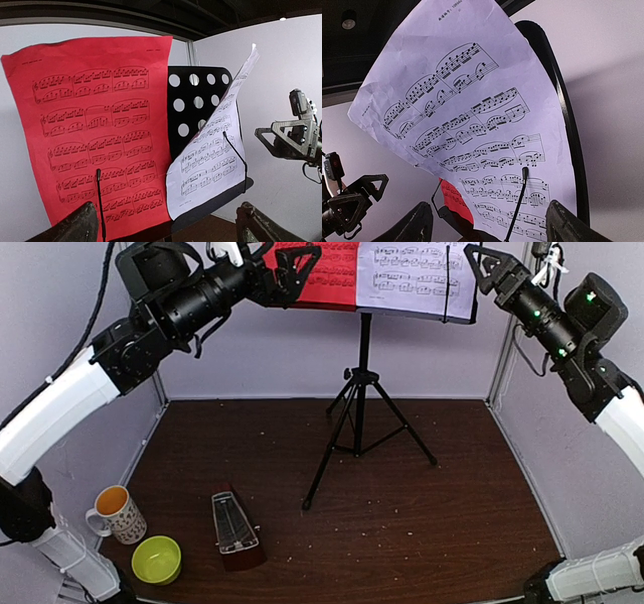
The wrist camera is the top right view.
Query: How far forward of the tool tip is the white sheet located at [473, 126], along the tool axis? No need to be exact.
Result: That'd be 3 inches.
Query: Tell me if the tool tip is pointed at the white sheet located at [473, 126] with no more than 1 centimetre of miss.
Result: No.
